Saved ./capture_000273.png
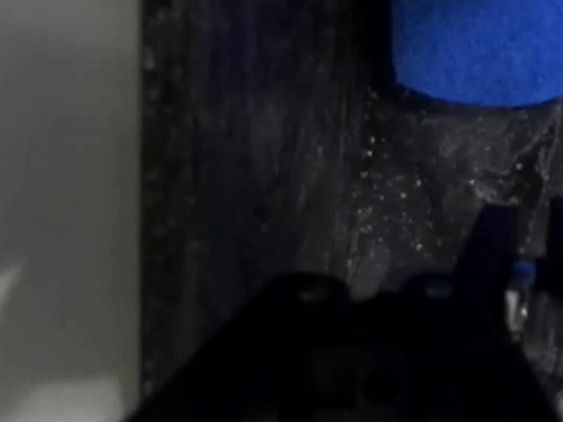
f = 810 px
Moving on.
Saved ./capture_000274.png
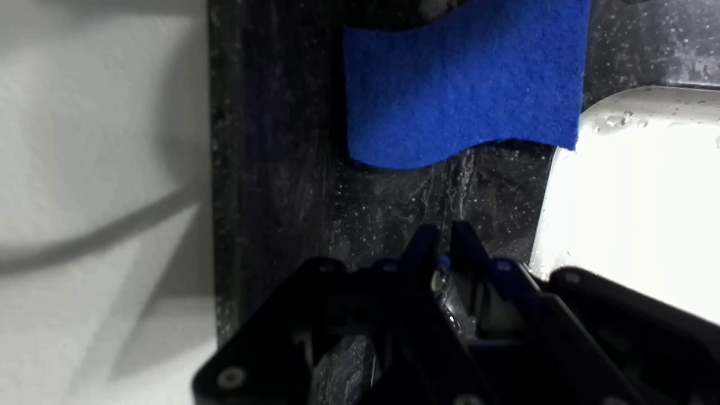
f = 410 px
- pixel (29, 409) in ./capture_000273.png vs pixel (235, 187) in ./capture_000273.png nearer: pixel (29, 409) in ./capture_000273.png
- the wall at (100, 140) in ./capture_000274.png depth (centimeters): 11.0
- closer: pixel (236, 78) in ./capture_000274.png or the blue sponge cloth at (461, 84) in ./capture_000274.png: pixel (236, 78) in ./capture_000274.png
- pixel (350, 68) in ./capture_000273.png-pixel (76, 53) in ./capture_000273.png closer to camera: pixel (76, 53) in ./capture_000273.png
